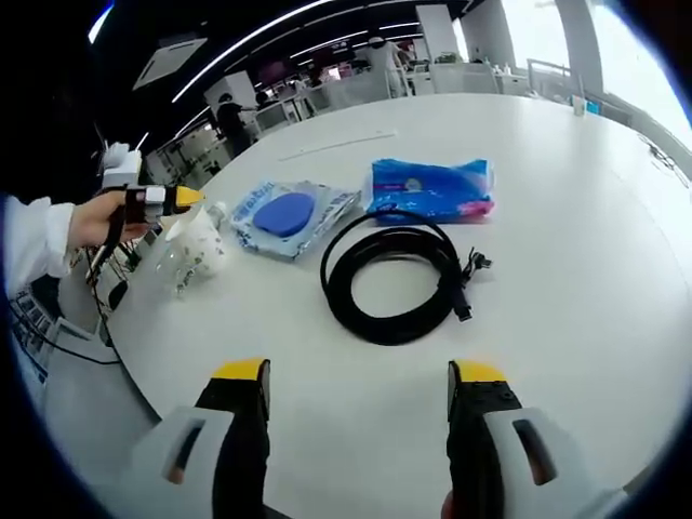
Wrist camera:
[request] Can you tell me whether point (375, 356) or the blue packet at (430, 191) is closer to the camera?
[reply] point (375, 356)
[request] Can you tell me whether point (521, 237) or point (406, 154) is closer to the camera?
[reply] point (521, 237)
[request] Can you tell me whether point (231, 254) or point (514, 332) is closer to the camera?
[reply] point (514, 332)
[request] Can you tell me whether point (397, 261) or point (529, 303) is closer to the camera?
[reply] point (529, 303)
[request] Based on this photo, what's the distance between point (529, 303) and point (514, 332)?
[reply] 2.7 cm
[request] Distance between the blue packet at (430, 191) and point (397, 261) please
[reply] 9.5 cm
